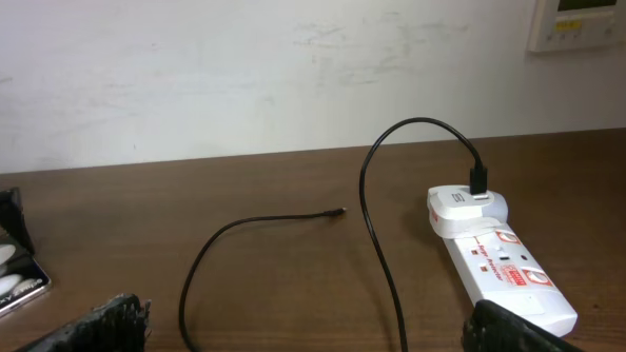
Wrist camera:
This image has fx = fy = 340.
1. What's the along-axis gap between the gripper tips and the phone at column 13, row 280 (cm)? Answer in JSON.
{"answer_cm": 22.4}
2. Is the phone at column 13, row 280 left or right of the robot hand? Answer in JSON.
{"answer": "left"}
